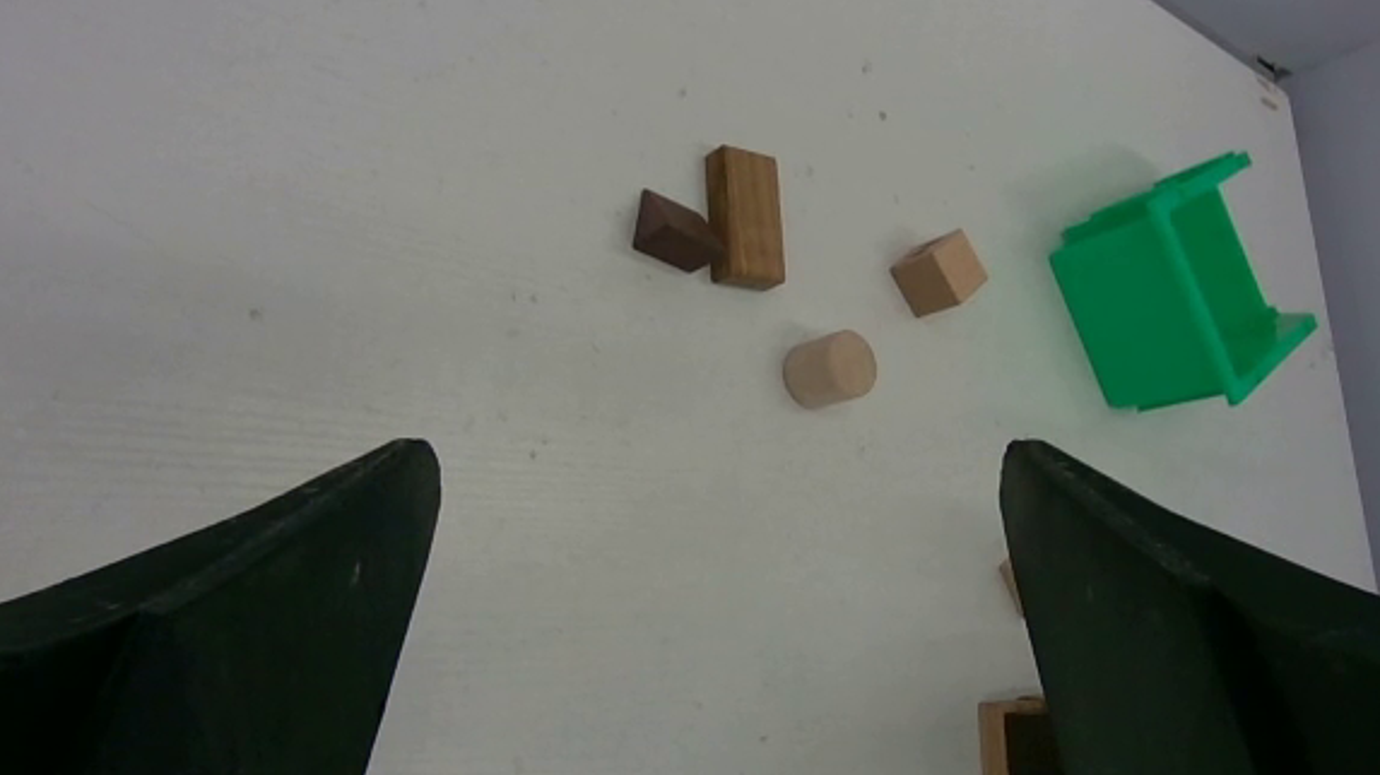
<question>If y counts upward from the bottom of the image, does min(y of the tan cylinder at (824,369), y of the dark wedge at (677,234)) equal the y of the tan cylinder at (824,369)? Answer in JSON.</question>
<answer>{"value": "yes"}</answer>
<question>If this image were projected onto a thin screen and watched from behind the screen, would the dark wedge at (677,234) appear to the left or right of the tan cube at (938,270)? Answer in JSON.</question>
<answer>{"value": "right"}</answer>
<question>A person stands in front of the camera, facing it. Which of their hands, right or left, is farther from the tan cube at (938,270)? Answer in JSON.</question>
<answer>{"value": "right"}</answer>
